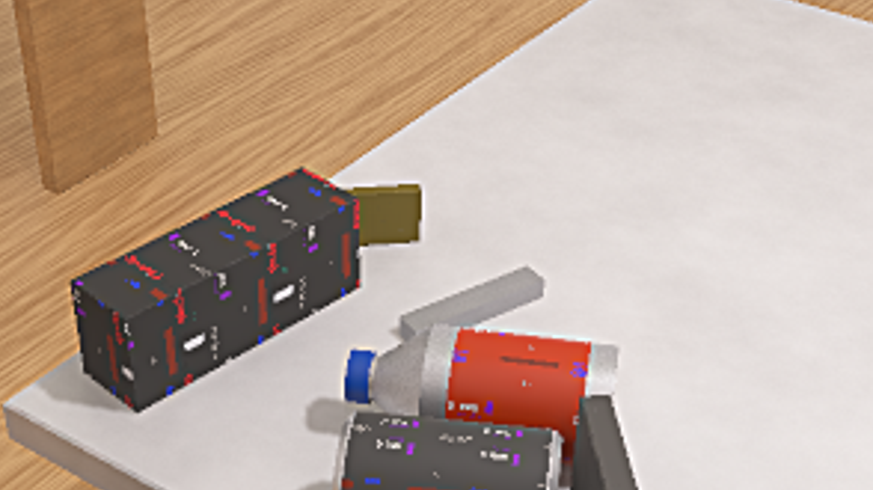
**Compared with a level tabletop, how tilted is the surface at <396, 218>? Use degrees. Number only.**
90

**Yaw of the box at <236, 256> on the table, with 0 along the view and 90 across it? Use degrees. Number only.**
43

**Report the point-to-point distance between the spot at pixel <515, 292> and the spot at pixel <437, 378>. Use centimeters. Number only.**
16

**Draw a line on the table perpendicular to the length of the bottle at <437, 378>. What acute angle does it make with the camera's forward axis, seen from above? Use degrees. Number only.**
10

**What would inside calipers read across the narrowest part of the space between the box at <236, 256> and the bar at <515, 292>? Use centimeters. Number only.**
5

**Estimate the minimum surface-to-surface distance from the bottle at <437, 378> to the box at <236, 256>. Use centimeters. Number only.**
8

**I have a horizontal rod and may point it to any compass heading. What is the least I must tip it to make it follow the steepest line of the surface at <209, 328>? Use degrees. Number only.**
90

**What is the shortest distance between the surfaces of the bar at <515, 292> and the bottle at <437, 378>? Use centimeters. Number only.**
5

